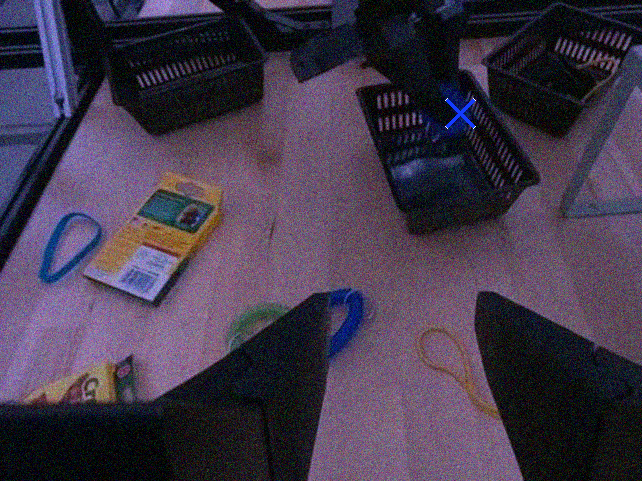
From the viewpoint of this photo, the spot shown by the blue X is 34.4 centimeters away.
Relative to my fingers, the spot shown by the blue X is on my right.
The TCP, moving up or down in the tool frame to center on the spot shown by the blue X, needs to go 2.6 centimeters up.
